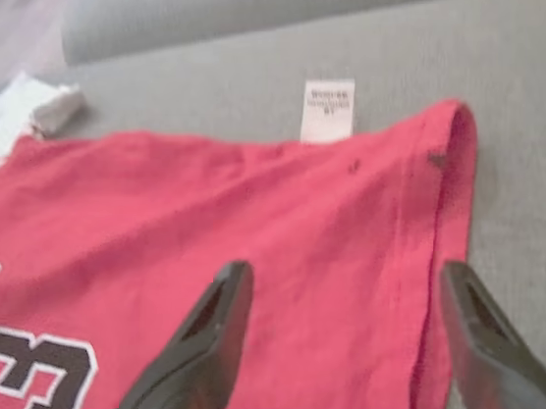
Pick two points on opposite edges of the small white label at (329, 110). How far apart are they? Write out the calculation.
True span ≈ 2.6 cm
Endpoints: (302, 110), (353, 111)
Span in the image = √((353 - 302)² + (111 - 110)²) = 51 px
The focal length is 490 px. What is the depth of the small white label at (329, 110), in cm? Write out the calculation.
Distance from the camera = focal length × true span / span in the image = 490 × 2.6 / 51 = 25.0 cm
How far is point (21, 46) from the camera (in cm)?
141.5
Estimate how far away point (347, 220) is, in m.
0.204
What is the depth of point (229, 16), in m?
0.508
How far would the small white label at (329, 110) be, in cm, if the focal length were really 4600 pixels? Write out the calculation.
Distance from the camera = focal length × true span / span in the image = 4600 × 2.6 / 51 = 234.5 cm
